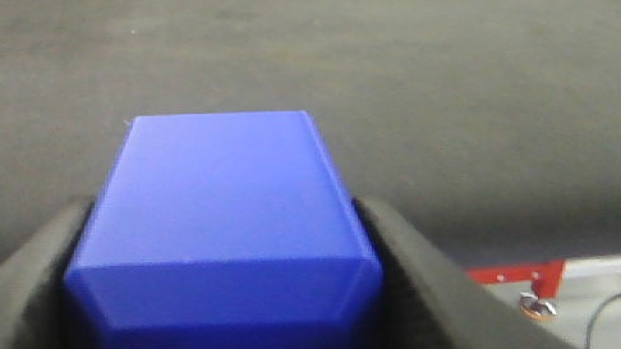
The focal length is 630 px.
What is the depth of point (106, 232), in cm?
9.7
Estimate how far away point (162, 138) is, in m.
0.131
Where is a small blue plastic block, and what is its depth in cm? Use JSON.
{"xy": [222, 275], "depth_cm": 8.7}
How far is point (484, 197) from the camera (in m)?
0.571
